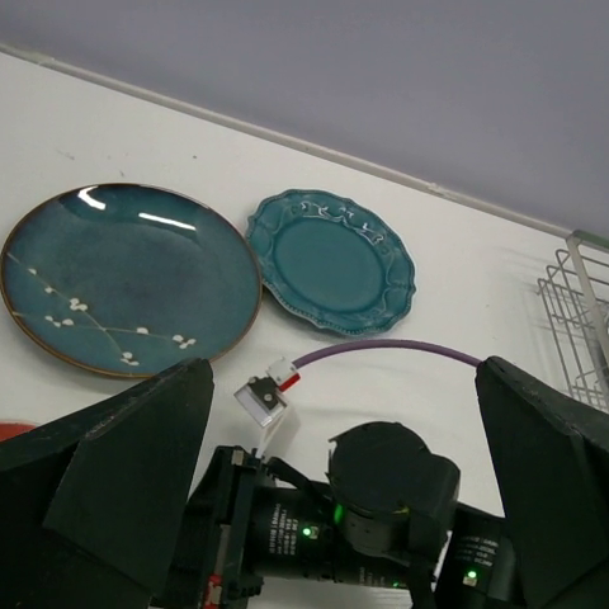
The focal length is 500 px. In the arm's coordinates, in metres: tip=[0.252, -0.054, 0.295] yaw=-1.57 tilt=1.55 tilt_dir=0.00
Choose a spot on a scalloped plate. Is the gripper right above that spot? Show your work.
Scalloped plate: pixel (336, 267)
Where the gripper would land: (214, 539)
Error right in the picture ~ 0.091 m
Error up in the picture ~ 0.313 m
Picture right, in the arm's axes = (cos(yaw), sin(yaw)) = (cos(-1.57), sin(-1.57)) = (0.001, -1.000)
Picture up, in the arm's axes = (-sin(yaw), cos(yaw)) = (1.000, 0.001)
Move = error right * picture right + error up * picture up = 0.091 * (0.001, -1.000) + 0.313 * (1.000, 0.001) = (0.313, -0.091) m
Target = tip + move = (0.252, -0.054) + (0.313, -0.091) = (0.565, -0.145) m
Distance to move = sqrt(0.313**2 + (-0.091)**2) = 0.326 m
Lined up (within 0.02 m)? 0.326 >= 0.02, so no
